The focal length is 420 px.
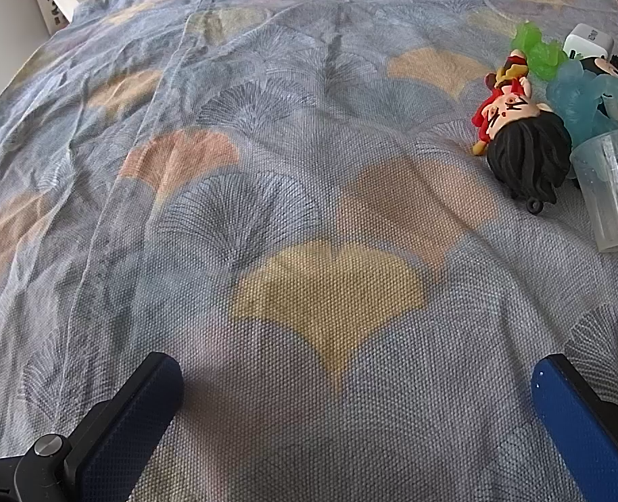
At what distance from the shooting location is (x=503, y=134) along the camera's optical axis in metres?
0.135

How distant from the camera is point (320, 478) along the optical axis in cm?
9.9

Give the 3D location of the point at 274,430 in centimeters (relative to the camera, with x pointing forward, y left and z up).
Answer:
(10.7, 1.0, -4.9)

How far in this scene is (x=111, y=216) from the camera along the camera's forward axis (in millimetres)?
157

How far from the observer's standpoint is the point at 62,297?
13.7 cm

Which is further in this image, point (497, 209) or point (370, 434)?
point (497, 209)

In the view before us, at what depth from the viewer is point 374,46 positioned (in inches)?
8.47

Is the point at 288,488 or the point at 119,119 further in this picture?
the point at 119,119

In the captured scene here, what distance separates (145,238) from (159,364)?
0.197 feet

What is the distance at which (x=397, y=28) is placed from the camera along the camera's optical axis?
22.7cm

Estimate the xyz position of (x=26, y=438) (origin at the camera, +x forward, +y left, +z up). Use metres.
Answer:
(0.107, 0.098, -0.064)

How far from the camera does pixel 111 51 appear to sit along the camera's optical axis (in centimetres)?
24.4

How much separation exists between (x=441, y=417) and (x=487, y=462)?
0.062 feet

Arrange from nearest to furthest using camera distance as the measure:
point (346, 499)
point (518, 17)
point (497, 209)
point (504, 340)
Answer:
point (346, 499) < point (504, 340) < point (497, 209) < point (518, 17)

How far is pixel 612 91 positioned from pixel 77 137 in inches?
9.97

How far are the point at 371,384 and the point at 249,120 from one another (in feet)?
0.420

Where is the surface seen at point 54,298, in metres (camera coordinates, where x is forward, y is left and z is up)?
(0.137, 0.098, -0.019)

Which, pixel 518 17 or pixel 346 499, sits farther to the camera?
pixel 518 17

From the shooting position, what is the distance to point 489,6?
0.249 metres

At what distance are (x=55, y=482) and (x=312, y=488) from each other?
0.065 m

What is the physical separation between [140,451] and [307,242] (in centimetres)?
8.6

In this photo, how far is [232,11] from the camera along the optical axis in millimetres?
257

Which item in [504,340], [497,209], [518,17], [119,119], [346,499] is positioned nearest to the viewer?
[346,499]
